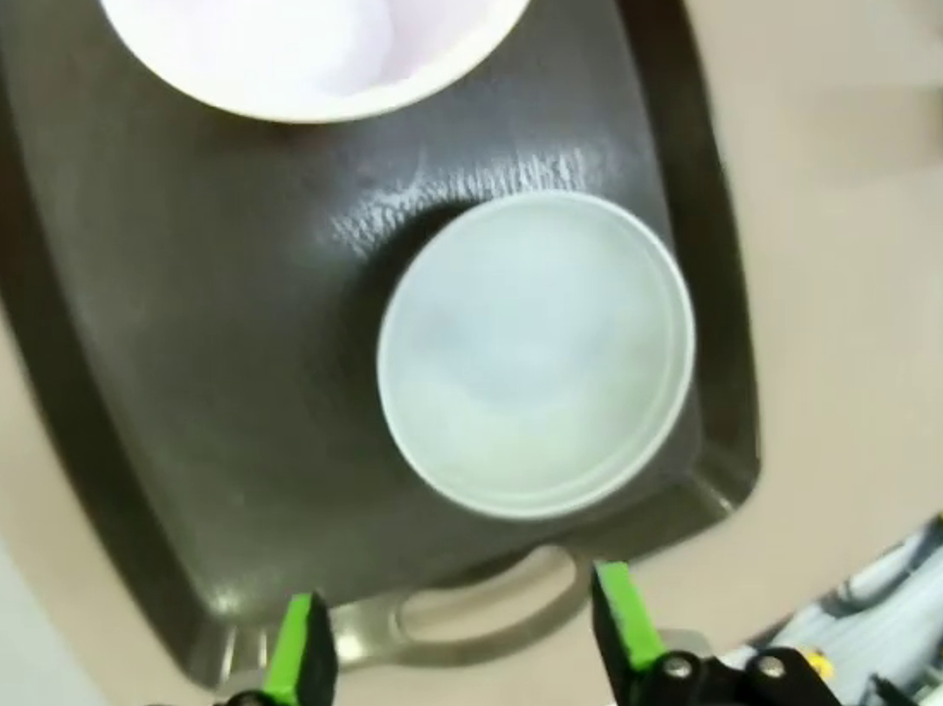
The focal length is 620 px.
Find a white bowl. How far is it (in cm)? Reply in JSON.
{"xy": [536, 335], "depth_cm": 24.1}
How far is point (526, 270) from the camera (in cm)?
23.2
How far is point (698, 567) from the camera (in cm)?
30.7
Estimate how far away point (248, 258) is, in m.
0.223
